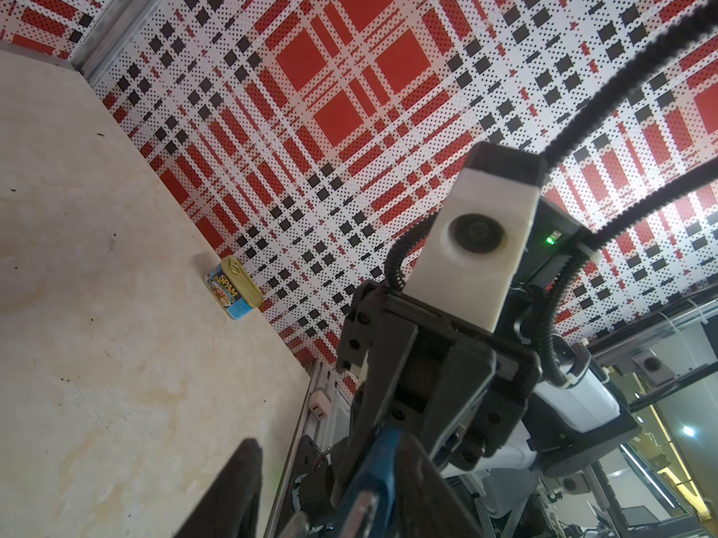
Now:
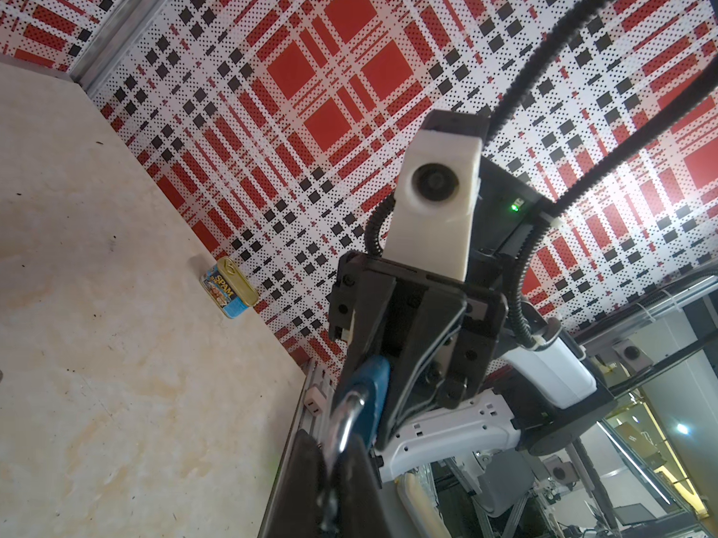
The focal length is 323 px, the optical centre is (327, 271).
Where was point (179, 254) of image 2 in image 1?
[182, 252]
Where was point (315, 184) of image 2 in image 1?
[324, 181]
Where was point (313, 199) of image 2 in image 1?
[321, 196]
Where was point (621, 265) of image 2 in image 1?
[644, 272]
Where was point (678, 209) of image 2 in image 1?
[710, 215]
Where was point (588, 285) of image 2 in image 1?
[608, 292]
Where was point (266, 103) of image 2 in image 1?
[275, 95]
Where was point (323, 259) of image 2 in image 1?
[330, 258]
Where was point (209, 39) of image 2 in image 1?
[216, 26]
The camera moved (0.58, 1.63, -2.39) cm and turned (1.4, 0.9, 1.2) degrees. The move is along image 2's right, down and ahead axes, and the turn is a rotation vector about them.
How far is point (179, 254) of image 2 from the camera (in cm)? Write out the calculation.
Match in image 1: (182, 252)
Lens distortion: small
With the camera's turn undone = (182, 252) rotated by (-1.4, -0.9, -1.2) degrees = (176, 263)
Parallax in y = 263 - 254 = 9 px, too small to triangulate
Estimated depth ≈ 57.9 cm
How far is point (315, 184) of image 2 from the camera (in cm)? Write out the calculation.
Match in image 1: (324, 181)
Lens distortion: small
With the camera's turn undone = (324, 181) rotated by (-1.4, -0.9, -1.2) degrees = (317, 190)
Parallax in y = 190 - 184 = 6 px, too small to triangulate
Estimated depth ≈ 67.1 cm
